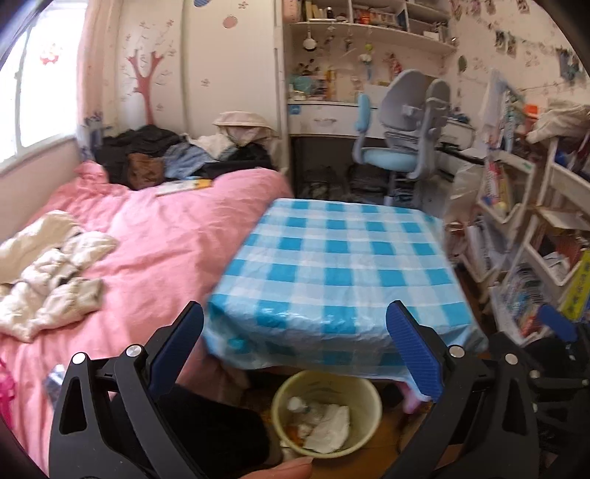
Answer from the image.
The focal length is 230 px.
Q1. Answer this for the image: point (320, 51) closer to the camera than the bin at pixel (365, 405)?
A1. Nope.

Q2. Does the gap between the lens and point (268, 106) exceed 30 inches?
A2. Yep.

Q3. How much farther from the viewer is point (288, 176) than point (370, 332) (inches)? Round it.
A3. Something like 40 inches.

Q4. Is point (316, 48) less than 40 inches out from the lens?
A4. Nope.

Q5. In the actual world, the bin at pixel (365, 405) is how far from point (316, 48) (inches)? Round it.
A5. Approximately 82 inches.

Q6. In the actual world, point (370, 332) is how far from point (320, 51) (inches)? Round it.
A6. roughly 74 inches

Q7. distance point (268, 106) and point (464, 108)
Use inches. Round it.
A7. Around 54 inches.

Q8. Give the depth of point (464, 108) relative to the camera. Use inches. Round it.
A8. The depth is 42 inches.

